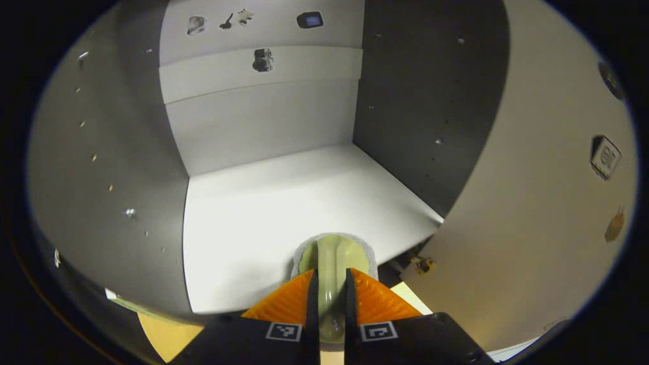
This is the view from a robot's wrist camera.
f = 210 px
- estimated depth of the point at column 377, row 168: 0.389 m
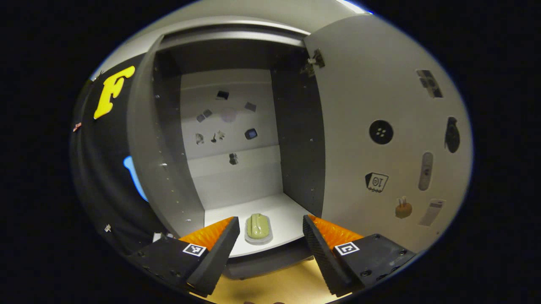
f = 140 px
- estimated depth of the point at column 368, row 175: 0.198 m
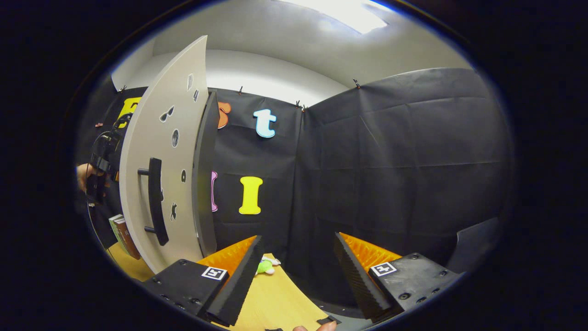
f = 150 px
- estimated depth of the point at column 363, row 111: 0.764 m
